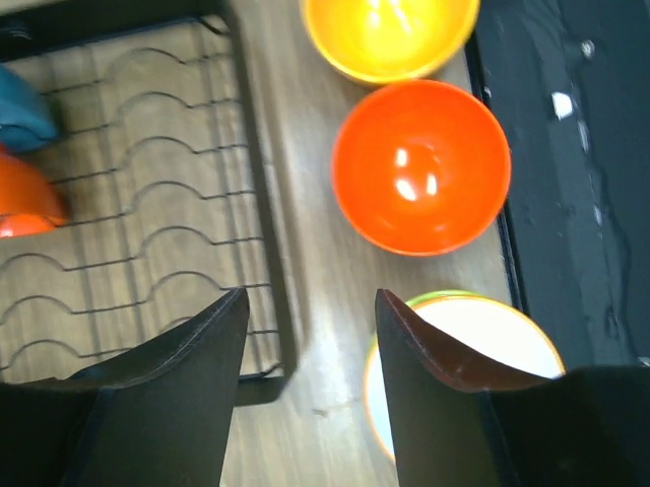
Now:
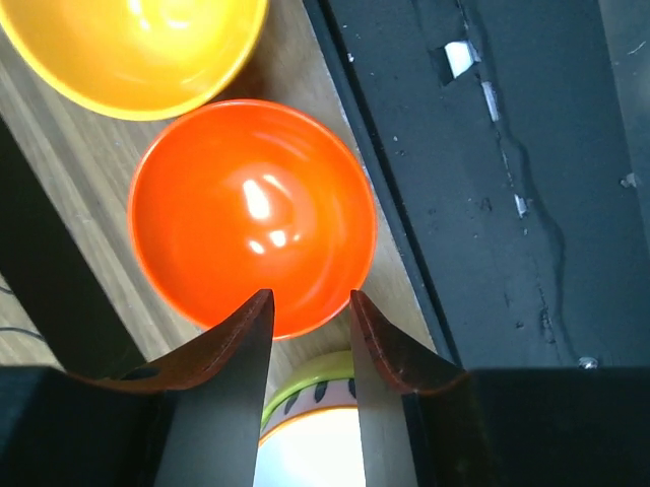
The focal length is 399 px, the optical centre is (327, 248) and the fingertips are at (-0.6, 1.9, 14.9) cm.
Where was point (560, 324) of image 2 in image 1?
[624, 322]
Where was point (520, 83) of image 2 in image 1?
[605, 126]
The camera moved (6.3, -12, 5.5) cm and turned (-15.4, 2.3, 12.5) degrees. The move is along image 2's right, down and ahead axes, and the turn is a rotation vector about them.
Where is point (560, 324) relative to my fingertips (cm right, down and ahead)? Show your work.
In image 1: (624, 322)
Lens distortion: small
With the camera's turn undone = (624, 322) rotated by (15.4, -2.3, -12.5) degrees = (599, 151)
Disparity in y = 151 - 324 = -173 px
Pixels from centre = 151 - 248 = -97 px
Depth = (focal length * move down - pixels from centre * move ahead) / disparity = (399 * (-12) - (-97) * 5.5) / (-173) = (-4788 - (-533.5)) / (-173) = -4254.5 / (-173) = 24.6 cm
Right of the camera = (x - centre x) * depth / focal length = (560 - 327) * 24.6 / 399 = 14.4 cm
Down from the camera = (y - centre y) * depth / focal length = (324 - 248) * 24.6 / 399 = 4.7 cm
Offset = (right, down, depth) - fingertips = (14.4, 4.7, 24.6) - (-0.6, 1.9, 14.9) = (15.0, 2.8, 9.7) cm
Would the fingertips close on that exact spot? no
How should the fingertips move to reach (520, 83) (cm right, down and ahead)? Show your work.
In image 1: (605, 126)
Lens distortion: small
With the camera's turn undone = (605, 126) rotated by (15.4, -2.3, -12.5) degrees = (573, -66)
Disparity in y = -66 - 83 = -149 px
Pixels from centre = -66 - 248 = -314 px
Depth = (focal length * move down - pixels from centre * move ahead) / disparity = (399 * (-12) - (-314) * 5.5) / (-149) = (-4788 - (-1727)) / (-149) = -3061 / (-149) = 20.5 cm
Right of the camera = (x - centre x) * depth / focal length = (520 - 327) * 20.5 / 399 = 9.9 cm
Down from the camera = (y - centre y) * depth / focal length = (83 - 248) * 20.5 / 399 = -8.5 cm
Offset = (right, down, depth) - fingertips = (9.9, -8.5, 20.5) - (-0.6, 1.9, 14.9) = (10.5, -10.4, 5.6) cm
Would the fingertips close on that exact spot? no
